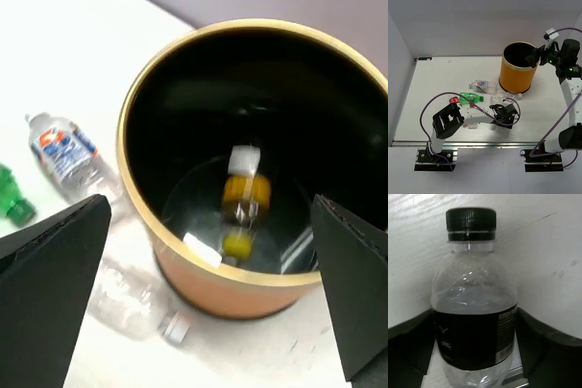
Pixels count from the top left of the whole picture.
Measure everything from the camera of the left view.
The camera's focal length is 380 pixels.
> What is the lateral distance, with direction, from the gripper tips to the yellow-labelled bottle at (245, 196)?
2.7 cm to the right
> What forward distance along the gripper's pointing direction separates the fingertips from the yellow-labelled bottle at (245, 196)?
about 15.6 cm
